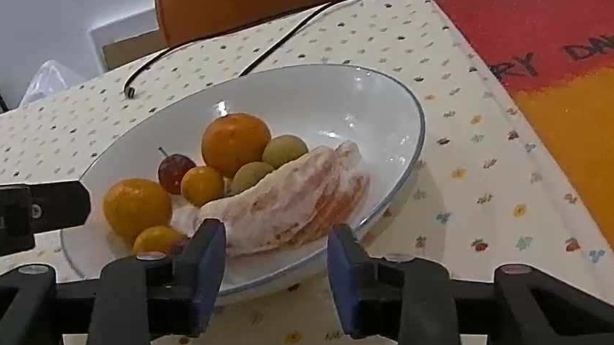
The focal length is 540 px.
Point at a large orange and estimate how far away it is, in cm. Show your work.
Position in the image: (236, 140)
Edge pixels: (204, 159), (265, 123)
Size in pixels = √((265 − 204)² + (159 − 123)²) = 71 px
Actual size ≈ 4.2 cm
Depth = focal length × actual size ÷ size in pixels = 540 × 4.2 ÷ 71 = 31.9 cm
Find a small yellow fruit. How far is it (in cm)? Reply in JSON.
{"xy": [135, 206], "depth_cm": 28.7}
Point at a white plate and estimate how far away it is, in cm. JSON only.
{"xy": [329, 104], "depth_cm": 34.3}
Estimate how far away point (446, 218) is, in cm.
25.3
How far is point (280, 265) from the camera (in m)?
0.243
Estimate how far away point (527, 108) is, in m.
0.313
